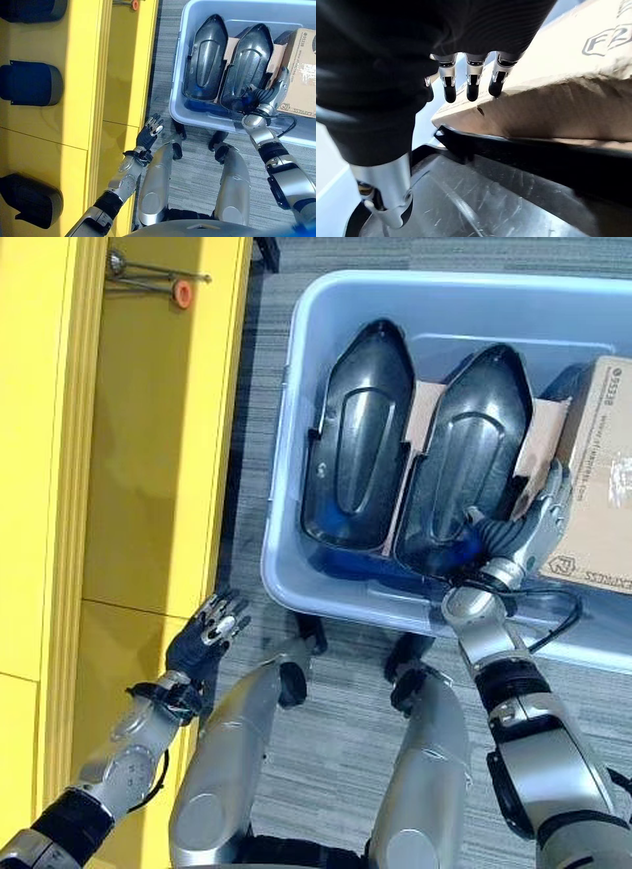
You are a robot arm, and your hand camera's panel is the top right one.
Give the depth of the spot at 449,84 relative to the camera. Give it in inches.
About 6.1 inches from the camera.
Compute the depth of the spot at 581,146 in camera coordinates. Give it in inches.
Depth: 3.8 inches.
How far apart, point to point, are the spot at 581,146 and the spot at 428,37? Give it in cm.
I get 10.3 centimeters.
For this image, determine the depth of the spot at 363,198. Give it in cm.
About 7.4 centimeters from the camera.
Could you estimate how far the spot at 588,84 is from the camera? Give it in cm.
Its depth is about 9.9 centimeters.
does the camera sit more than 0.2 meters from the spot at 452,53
no
